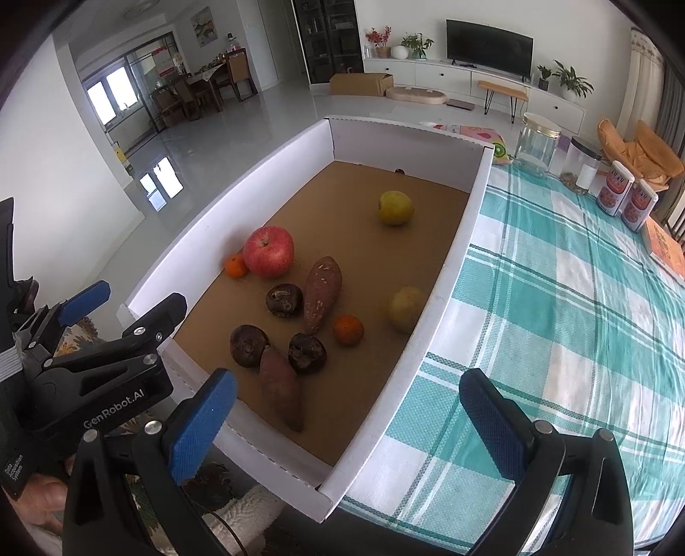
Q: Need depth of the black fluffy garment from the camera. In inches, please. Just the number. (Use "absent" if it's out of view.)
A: absent
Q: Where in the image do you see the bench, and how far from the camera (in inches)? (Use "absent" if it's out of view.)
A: x=557, y=300, 10.9 in
